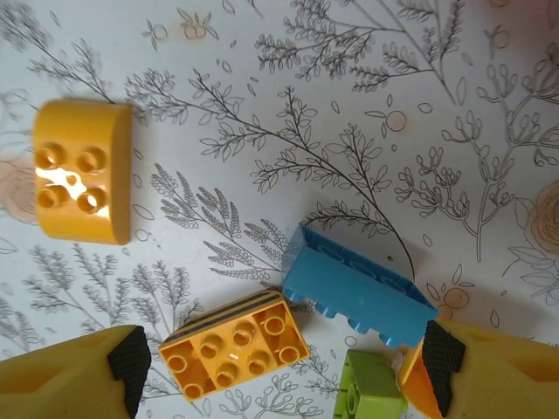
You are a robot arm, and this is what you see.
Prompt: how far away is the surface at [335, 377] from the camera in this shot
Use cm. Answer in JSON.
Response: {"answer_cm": 18.0}

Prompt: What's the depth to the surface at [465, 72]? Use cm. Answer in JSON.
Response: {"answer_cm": 14.7}

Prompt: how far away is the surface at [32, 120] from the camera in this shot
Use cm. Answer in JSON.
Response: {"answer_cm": 15.0}

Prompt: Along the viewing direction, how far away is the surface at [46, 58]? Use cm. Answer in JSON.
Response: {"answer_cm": 14.5}

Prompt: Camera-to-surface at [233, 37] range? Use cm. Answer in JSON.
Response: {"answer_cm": 14.4}

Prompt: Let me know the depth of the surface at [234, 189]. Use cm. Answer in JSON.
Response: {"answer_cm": 15.8}

